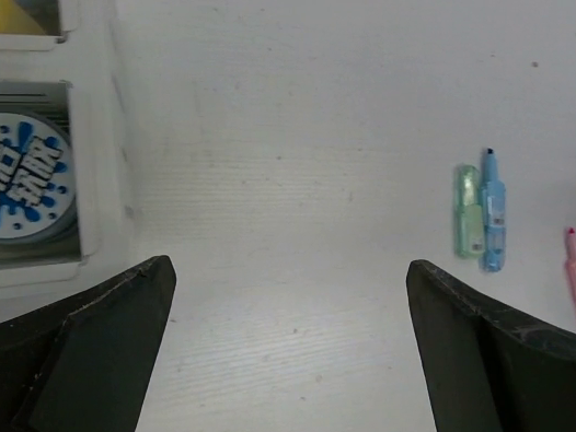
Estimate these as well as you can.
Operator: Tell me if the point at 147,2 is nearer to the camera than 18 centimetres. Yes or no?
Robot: no
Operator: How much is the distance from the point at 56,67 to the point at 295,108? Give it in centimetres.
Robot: about 20.0 centimetres
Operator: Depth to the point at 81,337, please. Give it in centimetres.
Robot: about 9.3 centimetres
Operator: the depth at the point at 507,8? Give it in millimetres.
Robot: about 420 millimetres
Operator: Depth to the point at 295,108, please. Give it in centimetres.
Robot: about 34.8 centimetres
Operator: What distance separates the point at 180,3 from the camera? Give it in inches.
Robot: about 12.7 inches
